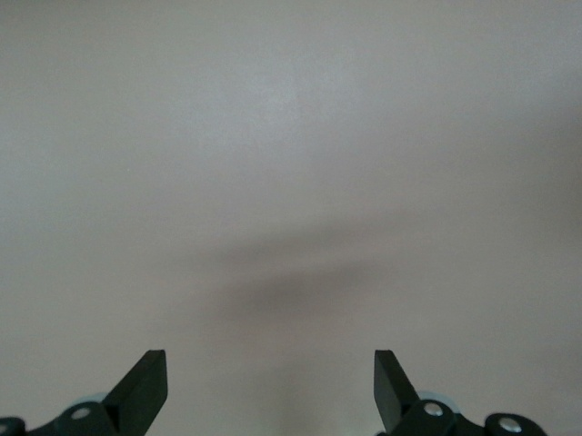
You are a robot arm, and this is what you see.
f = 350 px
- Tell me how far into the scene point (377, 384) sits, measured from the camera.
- I'd say 142 mm.
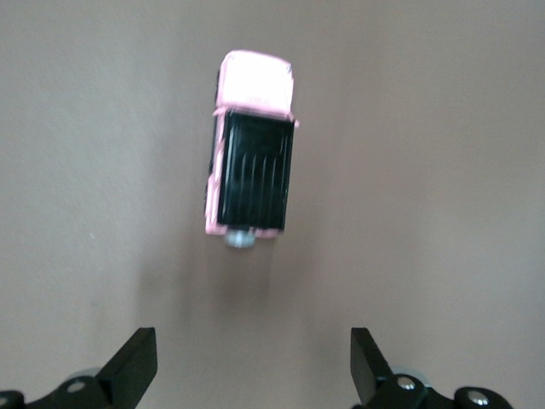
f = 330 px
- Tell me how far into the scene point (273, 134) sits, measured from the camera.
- I'd say 202 mm.
